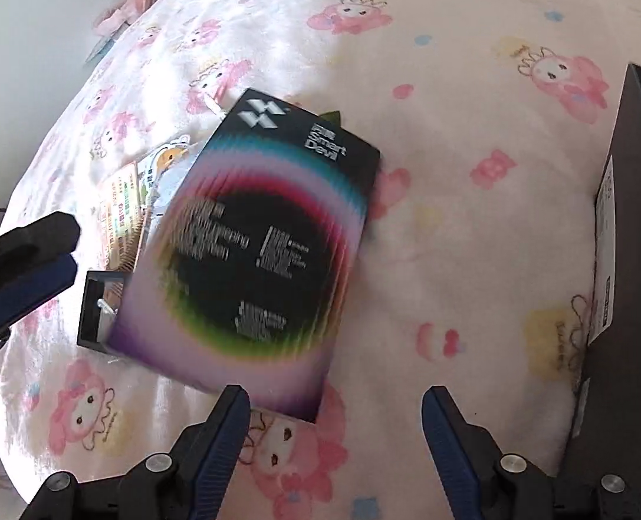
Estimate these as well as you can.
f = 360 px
(1) What's the camera's distance to the Smart Devil box at 245,254? Reply in plain English.
Solution: The range from the camera to the Smart Devil box at 245,254 is 18.4cm.
(2) i need the depth for the point at 408,327
Reply in plain English.
Solution: Relative to the camera, the point at 408,327 sits at a depth of 18.9cm.
(3) The point at 132,56 closer than the black container at 628,307?
Solution: No.
(4) Tell me the distance between the Smart Devil box at 245,254 and the black container at 628,307. Reply in plain English.
Solution: The vector from the Smart Devil box at 245,254 to the black container at 628,307 has a length of 17.8cm.
(5) Which one is closer to the lens, the point at 164,58 or the point at 323,190, in this image? Reply in plain English.
Solution: Between the point at 164,58 and the point at 323,190, the one more in the foreground is the point at 323,190.
(6) From the camera, how far is the point at 337,172? Reply in plain English.
Solution: By my estimate, the point at 337,172 is 21.3cm from the camera.
(7) what is distance between the point at 342,407 and the point at 408,327
Reply in plain English.
Solution: In the real scene, the point at 342,407 and the point at 408,327 are separated by 5.6cm, point to point.
(8) Which is further off, the point at 342,407 or the point at 408,50? Reply in plain English.
Solution: Looking at the point at 342,407 and the point at 408,50, the one further back is the point at 408,50.
